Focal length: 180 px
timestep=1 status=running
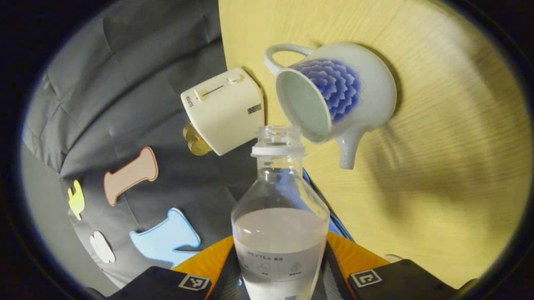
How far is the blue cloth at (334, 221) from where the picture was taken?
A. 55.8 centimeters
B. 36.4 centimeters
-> B
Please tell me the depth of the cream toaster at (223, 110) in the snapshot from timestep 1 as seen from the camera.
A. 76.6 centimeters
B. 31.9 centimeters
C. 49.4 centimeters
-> B
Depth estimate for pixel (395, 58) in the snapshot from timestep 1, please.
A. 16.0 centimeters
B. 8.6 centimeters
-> B
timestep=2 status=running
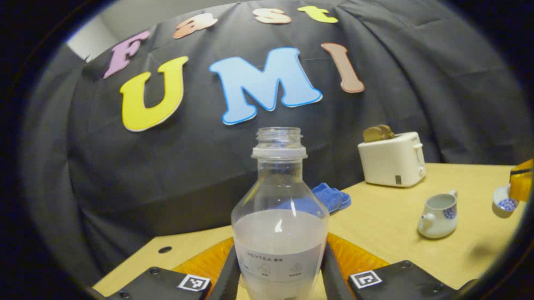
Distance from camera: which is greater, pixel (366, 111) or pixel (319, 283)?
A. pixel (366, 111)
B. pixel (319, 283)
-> A
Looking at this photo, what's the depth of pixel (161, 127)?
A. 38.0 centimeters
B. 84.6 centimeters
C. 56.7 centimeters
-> C
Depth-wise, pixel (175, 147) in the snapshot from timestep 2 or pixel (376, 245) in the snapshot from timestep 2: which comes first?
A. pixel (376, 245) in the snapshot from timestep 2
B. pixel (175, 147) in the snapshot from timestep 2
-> A
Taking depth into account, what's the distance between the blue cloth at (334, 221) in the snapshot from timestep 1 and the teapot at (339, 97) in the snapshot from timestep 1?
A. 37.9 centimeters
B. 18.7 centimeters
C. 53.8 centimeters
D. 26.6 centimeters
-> A
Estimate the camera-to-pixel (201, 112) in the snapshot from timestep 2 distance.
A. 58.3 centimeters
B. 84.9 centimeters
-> A
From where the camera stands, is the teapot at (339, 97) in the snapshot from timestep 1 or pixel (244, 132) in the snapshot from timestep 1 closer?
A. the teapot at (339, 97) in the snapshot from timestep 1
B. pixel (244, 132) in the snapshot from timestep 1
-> A
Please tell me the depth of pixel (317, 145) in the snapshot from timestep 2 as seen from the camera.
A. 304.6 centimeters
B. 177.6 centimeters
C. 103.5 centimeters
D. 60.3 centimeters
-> D
